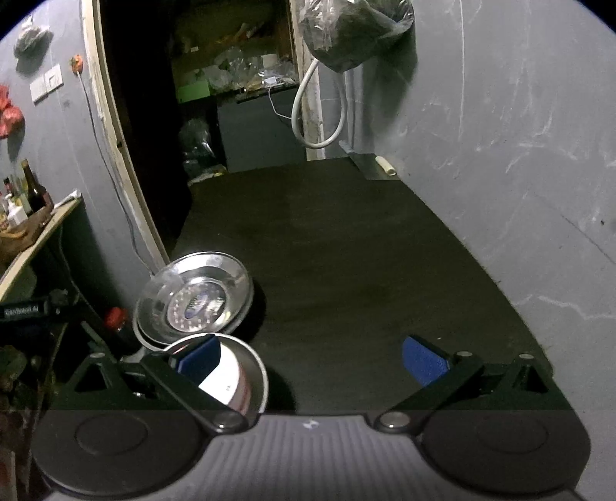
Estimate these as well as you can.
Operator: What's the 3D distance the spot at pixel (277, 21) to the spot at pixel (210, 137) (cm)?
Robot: approximately 100.9 cm
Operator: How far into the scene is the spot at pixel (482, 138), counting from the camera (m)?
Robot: approximately 0.309 m
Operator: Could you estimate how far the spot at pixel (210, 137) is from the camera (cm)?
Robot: approximately 175.1 cm
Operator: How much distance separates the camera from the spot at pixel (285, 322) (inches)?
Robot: approximately 13.1 in
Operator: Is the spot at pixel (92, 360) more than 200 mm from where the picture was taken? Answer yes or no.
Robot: no
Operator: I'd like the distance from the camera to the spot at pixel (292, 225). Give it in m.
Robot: approximately 0.492 m
